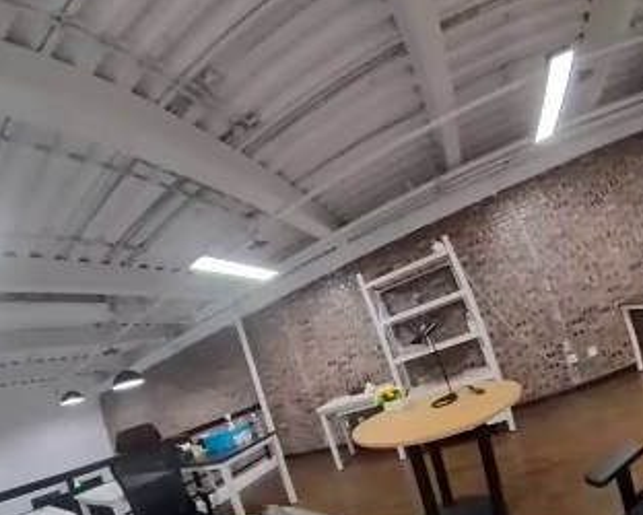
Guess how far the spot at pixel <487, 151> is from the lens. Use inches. 148.3 inches.
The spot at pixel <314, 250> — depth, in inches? 152.5 inches.
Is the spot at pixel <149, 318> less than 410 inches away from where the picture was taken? Yes.
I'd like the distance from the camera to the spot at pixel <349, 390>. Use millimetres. 3838 millimetres.
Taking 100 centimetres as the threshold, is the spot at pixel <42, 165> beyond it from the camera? Yes.
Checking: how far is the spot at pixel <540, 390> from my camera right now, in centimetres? 297.0 centimetres.
